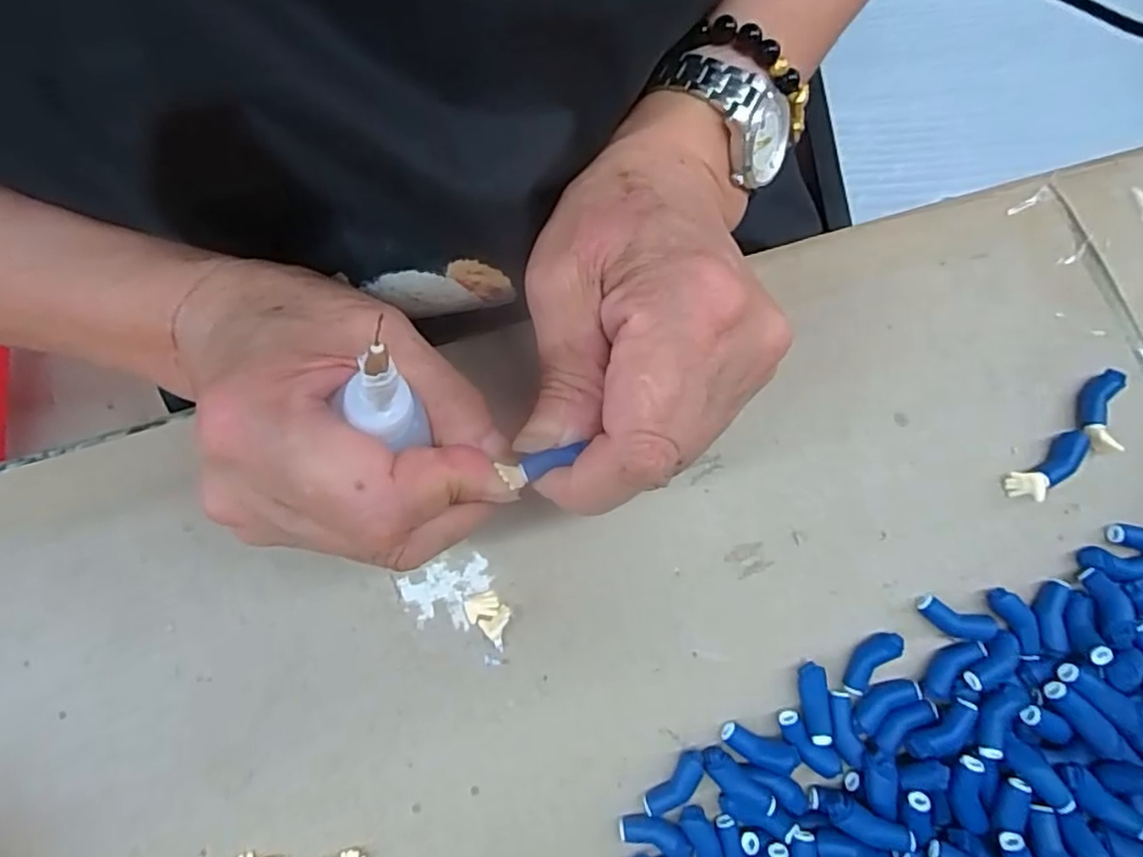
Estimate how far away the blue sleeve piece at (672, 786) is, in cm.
21.4
